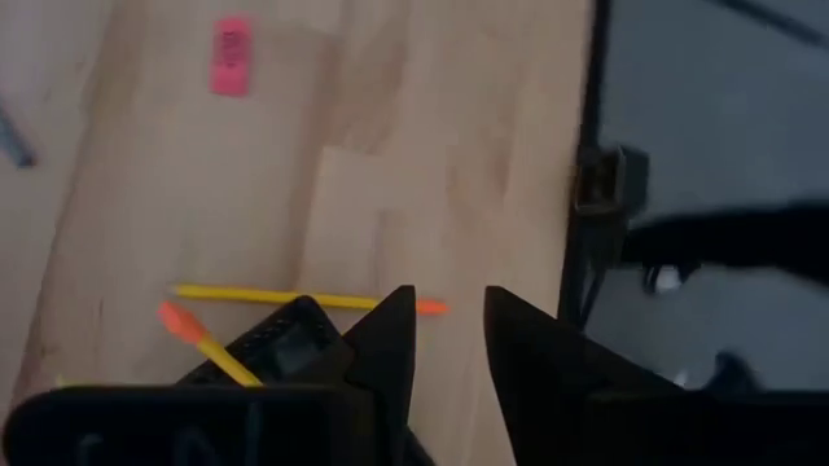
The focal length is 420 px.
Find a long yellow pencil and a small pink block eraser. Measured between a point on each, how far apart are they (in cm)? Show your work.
Long yellow pencil: at (183, 324), depth ~ 19.7 cm
Small pink block eraser: at (231, 34), depth ~ 27.2 cm
Offset in the image plane ~ 17.4 cm
Depth offset = 27.2 - 19.7 = 7.5 cm
Distance = sqrt(offset in the image plane**2 + depth offset**2) = sqrt(17.4**2 + 7.5**2) = 18.9 cm
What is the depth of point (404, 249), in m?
0.30
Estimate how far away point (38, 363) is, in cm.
23.3
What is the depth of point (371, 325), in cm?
8.1
